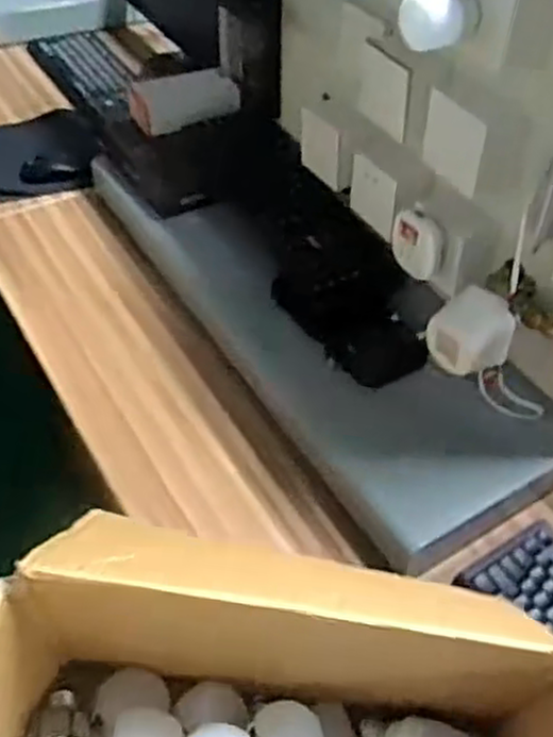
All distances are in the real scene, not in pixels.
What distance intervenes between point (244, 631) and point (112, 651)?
0.105m

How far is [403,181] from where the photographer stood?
3.299 feet

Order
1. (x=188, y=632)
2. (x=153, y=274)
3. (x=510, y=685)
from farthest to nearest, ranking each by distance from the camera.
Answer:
(x=153, y=274), (x=188, y=632), (x=510, y=685)

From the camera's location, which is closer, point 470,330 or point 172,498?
point 470,330

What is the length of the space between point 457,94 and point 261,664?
0.632m

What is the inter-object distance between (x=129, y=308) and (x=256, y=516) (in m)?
0.392

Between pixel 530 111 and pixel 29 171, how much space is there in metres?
0.921

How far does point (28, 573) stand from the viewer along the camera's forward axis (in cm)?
49.5

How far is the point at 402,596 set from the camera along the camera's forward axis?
0.612 metres

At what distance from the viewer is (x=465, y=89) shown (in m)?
0.864

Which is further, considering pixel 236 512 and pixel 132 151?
pixel 132 151

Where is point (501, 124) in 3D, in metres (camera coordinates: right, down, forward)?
(0.252, -0.271, 0.848)

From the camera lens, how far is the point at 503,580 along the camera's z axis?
2.698ft

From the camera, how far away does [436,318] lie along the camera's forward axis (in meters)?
0.793

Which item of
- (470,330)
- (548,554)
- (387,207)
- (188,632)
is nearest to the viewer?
(188,632)

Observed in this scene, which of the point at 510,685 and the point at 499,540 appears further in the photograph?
the point at 499,540

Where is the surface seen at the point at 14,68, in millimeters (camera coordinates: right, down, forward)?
(-513, -597, 1634)

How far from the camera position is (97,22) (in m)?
1.870

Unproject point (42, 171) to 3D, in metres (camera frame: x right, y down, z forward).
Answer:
(-0.402, -0.343, 1.428)

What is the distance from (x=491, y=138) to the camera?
85.6 cm

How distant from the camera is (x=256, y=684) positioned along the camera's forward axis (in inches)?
25.86

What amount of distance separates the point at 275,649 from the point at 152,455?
363mm

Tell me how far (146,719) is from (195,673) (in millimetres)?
70
